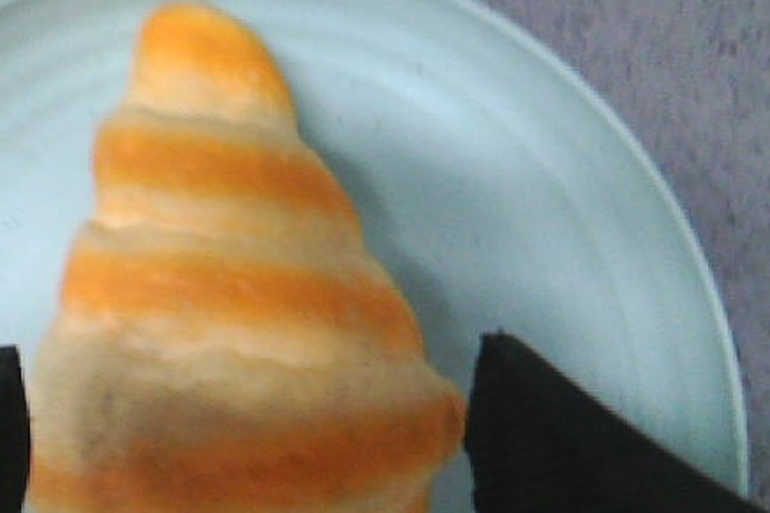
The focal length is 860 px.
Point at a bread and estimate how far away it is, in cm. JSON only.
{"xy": [229, 349], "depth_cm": 14.4}
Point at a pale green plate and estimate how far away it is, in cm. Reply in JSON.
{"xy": [538, 171], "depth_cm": 19.6}
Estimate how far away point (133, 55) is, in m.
0.20
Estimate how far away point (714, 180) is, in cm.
21.9
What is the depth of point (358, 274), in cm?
15.8
